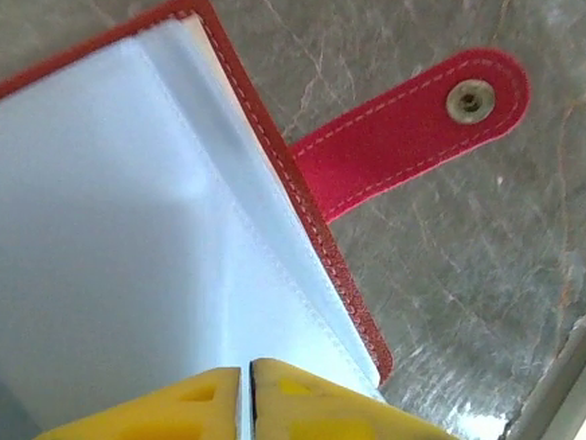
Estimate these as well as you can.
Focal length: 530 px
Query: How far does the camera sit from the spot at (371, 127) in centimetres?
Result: 12.8 cm
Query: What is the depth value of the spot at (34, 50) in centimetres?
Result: 8.8 cm
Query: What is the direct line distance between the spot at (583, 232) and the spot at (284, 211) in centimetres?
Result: 18.2 cm
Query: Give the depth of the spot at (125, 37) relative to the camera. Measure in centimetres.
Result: 9.8 cm
